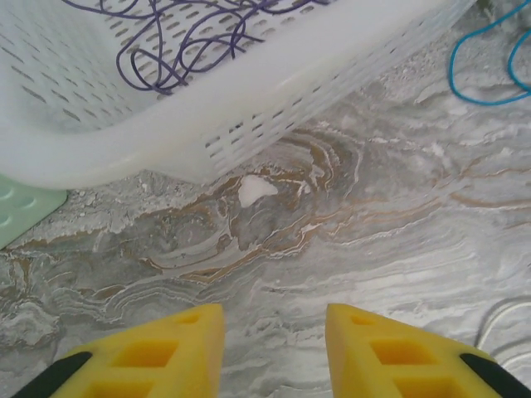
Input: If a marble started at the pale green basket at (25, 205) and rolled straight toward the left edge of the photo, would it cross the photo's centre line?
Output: no
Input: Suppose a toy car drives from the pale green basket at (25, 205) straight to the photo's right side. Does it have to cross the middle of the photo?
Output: yes
